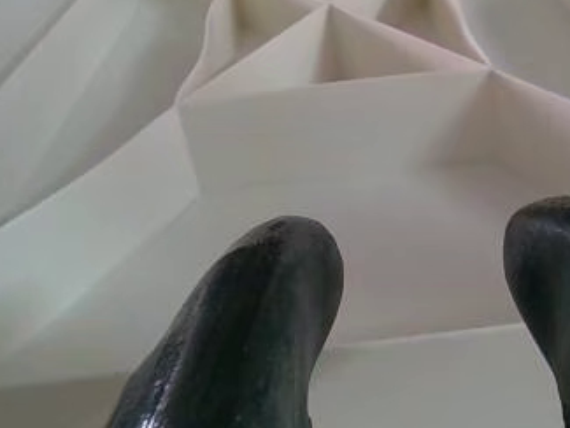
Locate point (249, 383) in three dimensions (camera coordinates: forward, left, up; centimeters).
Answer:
(6.7, 0.3, -1.5)

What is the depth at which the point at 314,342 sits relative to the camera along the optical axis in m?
0.09

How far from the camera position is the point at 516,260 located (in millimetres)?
95

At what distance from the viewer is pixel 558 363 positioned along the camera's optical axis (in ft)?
0.27

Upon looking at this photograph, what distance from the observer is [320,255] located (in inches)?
3.51

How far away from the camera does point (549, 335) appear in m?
0.09

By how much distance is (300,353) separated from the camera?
0.255 feet

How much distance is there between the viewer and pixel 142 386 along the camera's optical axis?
6.8cm

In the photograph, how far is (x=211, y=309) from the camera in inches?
2.82

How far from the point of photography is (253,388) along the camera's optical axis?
2.63 inches
